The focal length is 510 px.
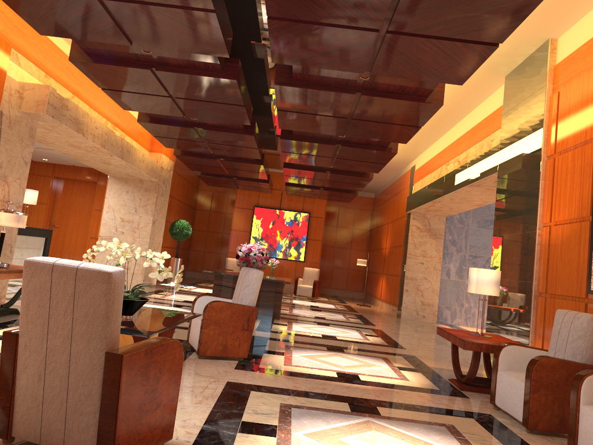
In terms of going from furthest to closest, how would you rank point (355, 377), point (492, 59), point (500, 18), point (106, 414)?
point (492, 59) → point (355, 377) → point (500, 18) → point (106, 414)

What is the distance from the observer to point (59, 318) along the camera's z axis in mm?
2485

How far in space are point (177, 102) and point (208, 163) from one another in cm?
504

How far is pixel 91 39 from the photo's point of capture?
5758 millimetres

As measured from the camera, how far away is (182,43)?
5575 mm

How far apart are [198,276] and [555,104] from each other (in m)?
16.1

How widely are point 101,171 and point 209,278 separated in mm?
8312

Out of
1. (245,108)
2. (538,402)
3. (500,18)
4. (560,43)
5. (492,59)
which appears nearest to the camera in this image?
(538,402)

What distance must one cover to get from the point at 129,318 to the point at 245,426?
1.33 meters

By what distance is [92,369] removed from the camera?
95.1 inches

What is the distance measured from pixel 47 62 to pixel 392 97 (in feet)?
17.2

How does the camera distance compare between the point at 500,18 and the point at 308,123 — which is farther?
the point at 308,123

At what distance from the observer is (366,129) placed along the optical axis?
26.4ft

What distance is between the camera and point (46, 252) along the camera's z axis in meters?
11.7

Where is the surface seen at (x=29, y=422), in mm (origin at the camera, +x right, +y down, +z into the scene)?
(-1318, 1088, 2537)

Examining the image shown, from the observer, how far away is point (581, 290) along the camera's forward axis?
16.5 feet

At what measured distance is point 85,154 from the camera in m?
10.4

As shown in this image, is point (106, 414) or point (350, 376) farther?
point (350, 376)

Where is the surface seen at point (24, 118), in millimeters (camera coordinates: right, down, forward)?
(-3935, -1205, 7411)

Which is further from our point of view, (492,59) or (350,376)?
(492,59)

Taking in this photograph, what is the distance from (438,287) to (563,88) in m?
8.04

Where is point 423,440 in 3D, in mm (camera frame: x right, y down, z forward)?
(864, 1622, 3489)

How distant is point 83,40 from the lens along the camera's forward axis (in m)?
6.09
